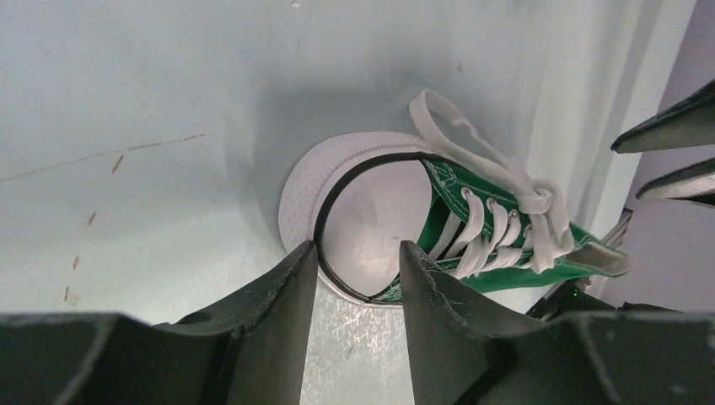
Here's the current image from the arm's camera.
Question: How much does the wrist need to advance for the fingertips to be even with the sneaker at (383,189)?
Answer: 0.9 in

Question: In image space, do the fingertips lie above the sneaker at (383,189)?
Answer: no

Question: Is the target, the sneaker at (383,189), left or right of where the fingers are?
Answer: right

